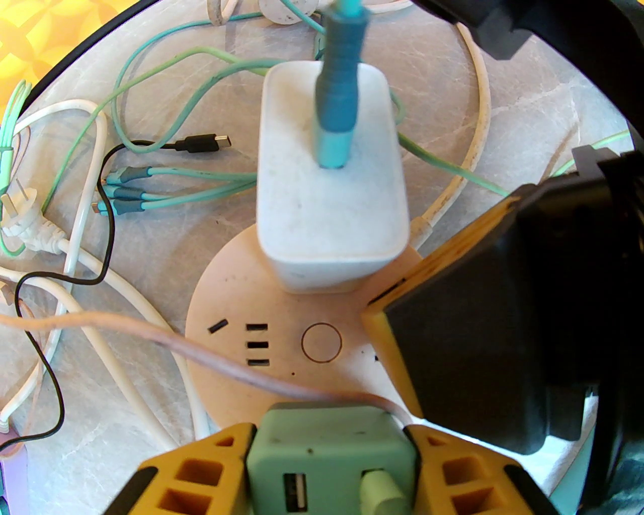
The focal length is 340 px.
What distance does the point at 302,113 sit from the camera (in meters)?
0.067

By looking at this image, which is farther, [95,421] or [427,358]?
[95,421]

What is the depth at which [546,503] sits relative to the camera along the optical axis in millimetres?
42

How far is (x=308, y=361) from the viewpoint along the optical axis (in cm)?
11.5

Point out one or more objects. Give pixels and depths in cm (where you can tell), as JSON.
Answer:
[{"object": "round socket", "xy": [281, 346], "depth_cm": 11.5}, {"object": "teal connector", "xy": [337, 115], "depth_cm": 5.5}, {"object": "white charger", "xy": [330, 211], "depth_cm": 6.5}, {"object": "pinkish cord", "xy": [151, 334]}, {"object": "green plug", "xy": [327, 447], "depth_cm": 6.8}]

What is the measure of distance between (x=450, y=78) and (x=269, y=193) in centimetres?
16.9

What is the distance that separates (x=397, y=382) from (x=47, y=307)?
0.194 metres

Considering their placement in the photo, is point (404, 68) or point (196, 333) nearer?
point (196, 333)

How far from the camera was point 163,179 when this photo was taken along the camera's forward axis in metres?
0.156

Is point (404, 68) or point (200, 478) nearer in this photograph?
point (200, 478)

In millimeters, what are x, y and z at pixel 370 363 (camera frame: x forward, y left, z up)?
(115, -17, -33)

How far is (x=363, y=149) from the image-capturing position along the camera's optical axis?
6.7 cm

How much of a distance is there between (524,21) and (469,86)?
14.5cm

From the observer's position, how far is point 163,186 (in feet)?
0.510

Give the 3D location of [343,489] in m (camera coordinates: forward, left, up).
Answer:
(0.065, -0.005, -0.050)

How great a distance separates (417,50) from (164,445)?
25.6 centimetres

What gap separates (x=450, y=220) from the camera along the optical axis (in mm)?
157

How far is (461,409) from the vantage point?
0.073 meters
